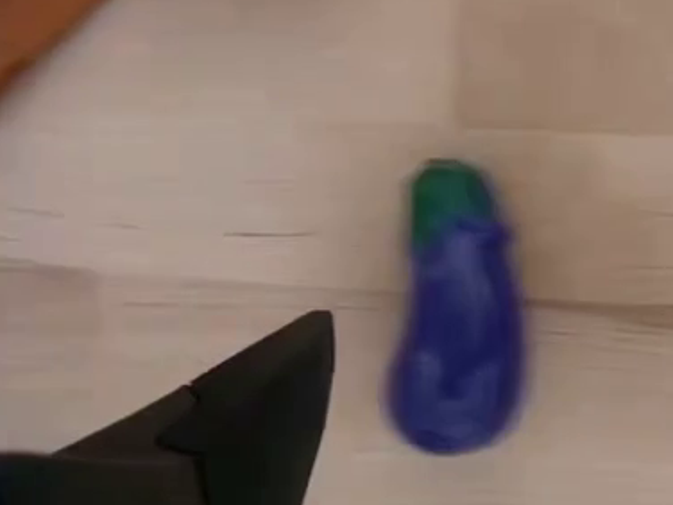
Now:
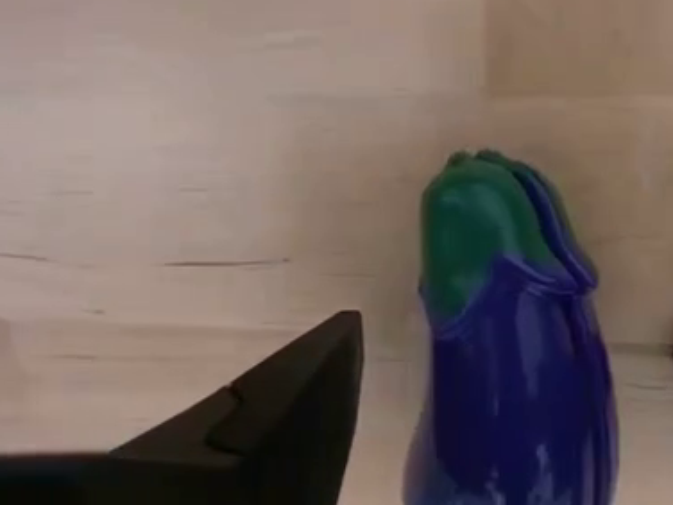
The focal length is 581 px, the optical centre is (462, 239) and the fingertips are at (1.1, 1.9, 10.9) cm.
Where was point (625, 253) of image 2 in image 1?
[545, 234]
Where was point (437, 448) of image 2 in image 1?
[417, 342]
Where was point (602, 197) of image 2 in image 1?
[528, 194]
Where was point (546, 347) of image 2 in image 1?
[479, 274]
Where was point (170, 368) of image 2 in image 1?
[217, 314]
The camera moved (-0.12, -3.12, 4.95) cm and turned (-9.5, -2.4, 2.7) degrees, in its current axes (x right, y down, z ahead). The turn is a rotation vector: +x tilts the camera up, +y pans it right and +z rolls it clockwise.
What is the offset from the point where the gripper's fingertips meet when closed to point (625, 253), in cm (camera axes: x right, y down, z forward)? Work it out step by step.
Same point in image 1: (545, 234)
Lens distortion: small
Corrected for the turn = (545, 234) rotated by (9.5, 2.4, -2.7) degrees = (569, 132)
Disparity in y = 132 - 253 = -121 px
Pixels from centre = 132 - 239 = -107 px
Depth = (focal length × move down - pixels from centre × move ahead) / disparity = (581 × (-3.12) - (-107) × 4.95) / (-121) = (-1812.72 - (-529.65)) / (-121) = -1283.07 / (-121) = 10.6 cm
Right of the camera = (x - centre x) × depth / focal length = (625 - 462) × 10.6 / 581 = 3.0 cm
Down from the camera = (y - centre y) × depth / focal length = (253 - 239) × 10.6 / 581 = 0.3 cm
From the fingertips = (right, down, depth) - fingertips = (3.0, 0.3, 10.6) - (1.1, 1.9, 10.9) = (1.9, -1.6, -0.3) cm
Between the fingers? maybe
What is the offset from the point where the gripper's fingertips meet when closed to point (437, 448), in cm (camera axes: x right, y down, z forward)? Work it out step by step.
Same point in image 1: (417, 342)
Lens distortion: small
Corrected for the turn = (417, 342) rotated by (9.5, 2.4, -2.7) degrees = (445, 246)
Disparity in y = 246 - 448 = -202 px
Pixels from centre = 246 - 239 = 7 px
Depth = (focal length × move down - pixels from centre × move ahead) / disparity = (581 × (-3.12) - 7 × 4.95) / (-202) = (-1812.72 - 34.65) / (-202) = -1847.37 / (-202) = 9.1 cm
Right of the camera = (x - centre x) × depth / focal length = (437 - 462) × 9.1 / 581 = -0.4 cm
Down from the camera = (y - centre y) × depth / focal length = (448 - 239) × 9.1 / 581 = 3.3 cm
From the fingertips = (right, down, depth) - fingertips = (-0.4, 3.3, 9.1) - (1.1, 1.9, 10.9) = (-1.5, 1.4, -1.8) cm
Between the fingers? yes
